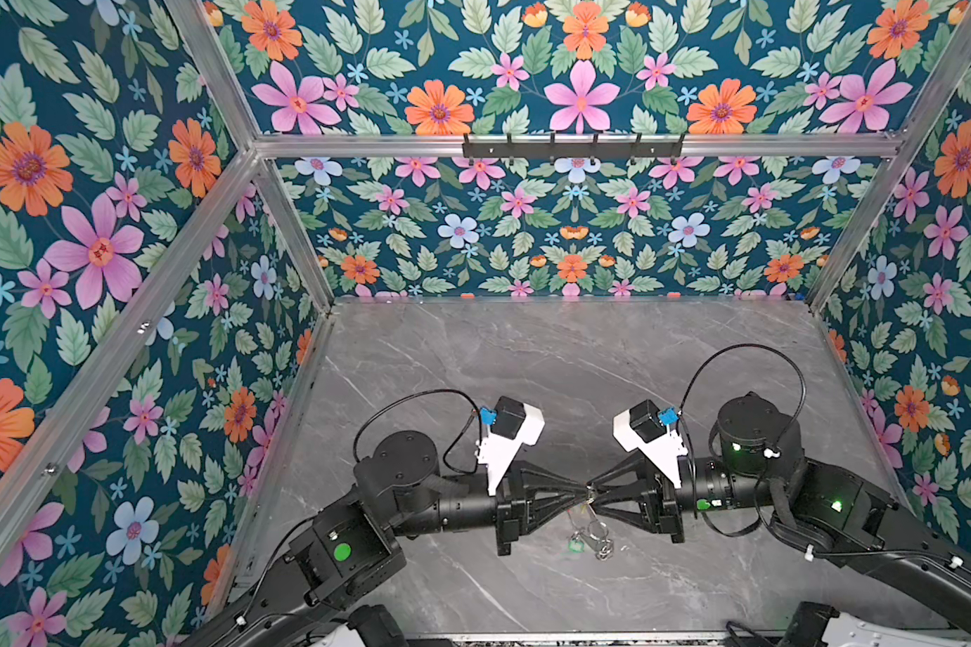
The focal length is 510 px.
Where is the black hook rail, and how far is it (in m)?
(550, 147), 0.936 m
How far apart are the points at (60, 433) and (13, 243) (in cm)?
21.0
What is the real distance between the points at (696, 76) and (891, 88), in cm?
34.0
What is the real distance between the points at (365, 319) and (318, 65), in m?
0.54
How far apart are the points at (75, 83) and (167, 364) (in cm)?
38.1
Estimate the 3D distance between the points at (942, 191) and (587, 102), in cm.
63.2
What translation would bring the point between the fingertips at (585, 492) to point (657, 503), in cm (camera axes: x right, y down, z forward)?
7.2, 0.4, -2.3
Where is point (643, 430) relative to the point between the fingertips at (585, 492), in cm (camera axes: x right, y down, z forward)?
5.5, -7.3, -4.1
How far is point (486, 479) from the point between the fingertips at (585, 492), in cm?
11.1
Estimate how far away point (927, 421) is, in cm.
93.0
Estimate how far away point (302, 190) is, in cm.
103.9
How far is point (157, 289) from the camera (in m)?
0.71
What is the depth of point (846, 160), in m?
0.99
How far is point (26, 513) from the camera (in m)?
0.53
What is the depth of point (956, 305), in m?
0.86
